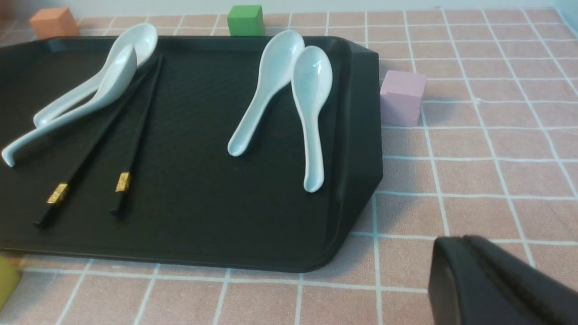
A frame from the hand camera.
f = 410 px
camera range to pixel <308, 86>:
40.2 centimetres.
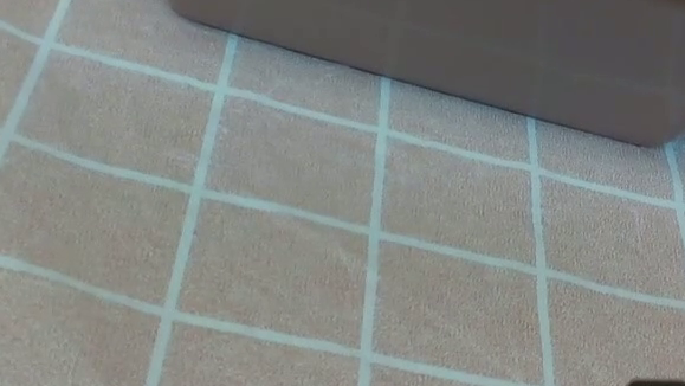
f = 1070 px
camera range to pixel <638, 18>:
28.8 centimetres.
